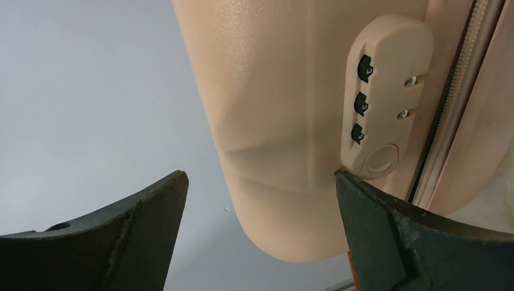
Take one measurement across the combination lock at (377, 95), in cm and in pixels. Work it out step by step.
Physical size ~ 3.8 cm
Edge pixels: (344, 86), (416, 107)
Apparent size = sqrt((416 - 344)**2 + (107 - 86)**2) = 75 px
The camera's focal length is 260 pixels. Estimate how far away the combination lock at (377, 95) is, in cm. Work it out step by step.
Distance = focal length * physical size / apparent size = 260 * 3.8 / 75 = 13.2 cm
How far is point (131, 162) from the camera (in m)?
0.464
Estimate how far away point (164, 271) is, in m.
0.117
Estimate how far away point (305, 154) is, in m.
0.145
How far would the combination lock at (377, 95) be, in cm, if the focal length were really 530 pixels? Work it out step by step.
Distance = focal length * physical size / apparent size = 530 * 3.8 / 75 = 26.9 cm
